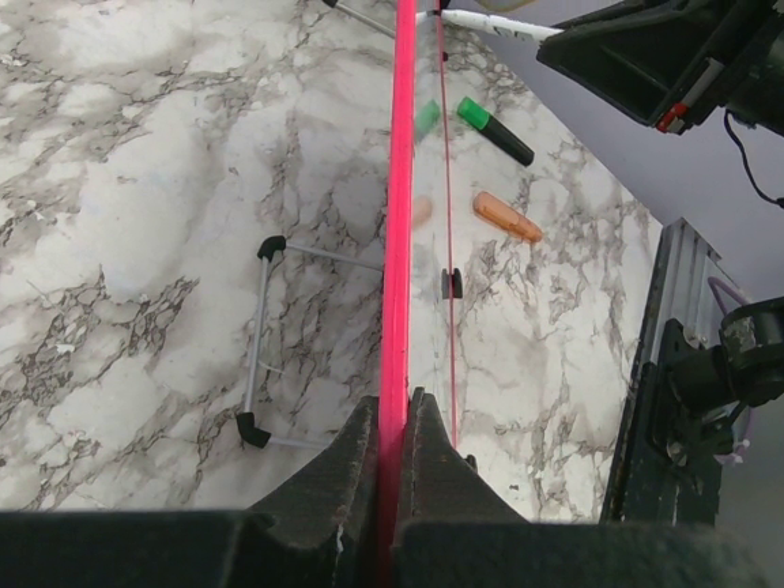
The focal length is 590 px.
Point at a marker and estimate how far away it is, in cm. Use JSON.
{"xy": [472, 115], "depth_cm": 64.6}
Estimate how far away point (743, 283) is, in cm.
88.2
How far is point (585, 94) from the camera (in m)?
0.775
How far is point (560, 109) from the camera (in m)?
0.802
